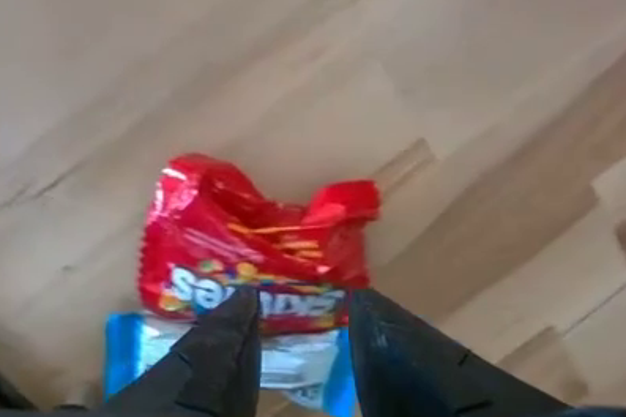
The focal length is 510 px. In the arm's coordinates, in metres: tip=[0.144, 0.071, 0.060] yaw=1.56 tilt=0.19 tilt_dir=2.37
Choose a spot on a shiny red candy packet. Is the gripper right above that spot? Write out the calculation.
Shiny red candy packet: pixel (231, 240)
Spot straight below the gripper: (273, 249)
Offset right in the picture ~ -0.013 m
Offset up in the picture ~ 0.003 m
Picture right, in the arm's axes = (cos(yaw), sin(yaw)) = (cos(1.56), sin(1.56)) = (0.011, 1.000)
Picture up, in the arm's axes = (-sin(yaw), cos(yaw)) = (-1.000, 0.011)
Move = offset right * picture right + offset up * picture up = -0.013 * (0.011, 1.000) + 0.003 * (-1.000, 0.011) = (-0.003, -0.013) m
Goal = tip + move = (0.144, 0.071) + (-0.003, -0.013) = (0.141, 0.058) m
Length of the move = sqrt((-0.003)**2 + (-0.013)**2) = 0.013 m
Lined up (within 0.02 m)? 0.013 < 0.02, so yes
